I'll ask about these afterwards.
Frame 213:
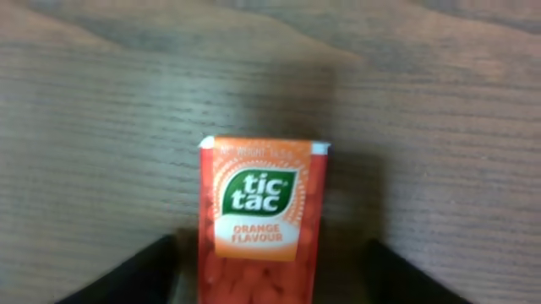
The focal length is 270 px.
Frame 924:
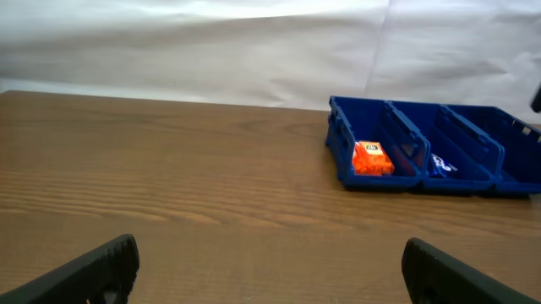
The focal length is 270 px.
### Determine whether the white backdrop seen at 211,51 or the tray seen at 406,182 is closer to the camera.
The tray

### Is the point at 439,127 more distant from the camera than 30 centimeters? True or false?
True

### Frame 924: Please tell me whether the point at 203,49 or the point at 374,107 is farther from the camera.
The point at 203,49

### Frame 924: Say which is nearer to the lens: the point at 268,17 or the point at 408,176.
The point at 408,176

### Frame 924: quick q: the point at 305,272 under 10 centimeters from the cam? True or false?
False

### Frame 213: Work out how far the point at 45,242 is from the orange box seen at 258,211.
8.3 centimeters

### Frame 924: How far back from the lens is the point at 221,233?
30.3 centimeters

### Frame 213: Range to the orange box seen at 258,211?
7.3 centimeters

